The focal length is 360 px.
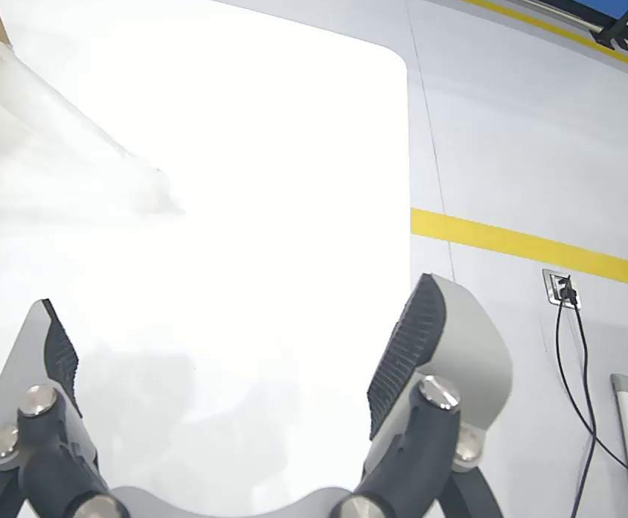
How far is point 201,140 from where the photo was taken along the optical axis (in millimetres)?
298

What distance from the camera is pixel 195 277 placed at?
0.243 meters

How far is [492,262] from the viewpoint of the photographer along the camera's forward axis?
114.7 centimetres

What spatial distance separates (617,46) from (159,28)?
110.29 inches

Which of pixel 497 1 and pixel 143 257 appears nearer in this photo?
pixel 143 257

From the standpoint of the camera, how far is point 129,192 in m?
0.256

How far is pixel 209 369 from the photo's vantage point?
0.220 metres

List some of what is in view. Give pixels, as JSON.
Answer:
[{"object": "cable", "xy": [582, 406]}]

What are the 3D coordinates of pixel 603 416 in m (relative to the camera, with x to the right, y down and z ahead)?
(0.755, 0.411, 1.027)

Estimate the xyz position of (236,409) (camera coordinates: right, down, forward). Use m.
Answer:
(-0.047, 0.091, 0.215)

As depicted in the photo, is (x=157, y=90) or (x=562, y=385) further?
(x=562, y=385)

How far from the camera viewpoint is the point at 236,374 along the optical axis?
22.4 cm

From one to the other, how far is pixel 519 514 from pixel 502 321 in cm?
45.2

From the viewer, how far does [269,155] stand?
0.312m

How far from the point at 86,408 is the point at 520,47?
90.04 inches

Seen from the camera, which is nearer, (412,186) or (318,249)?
(318,249)

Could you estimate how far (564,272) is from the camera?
4.029 feet

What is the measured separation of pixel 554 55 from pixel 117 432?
2426mm
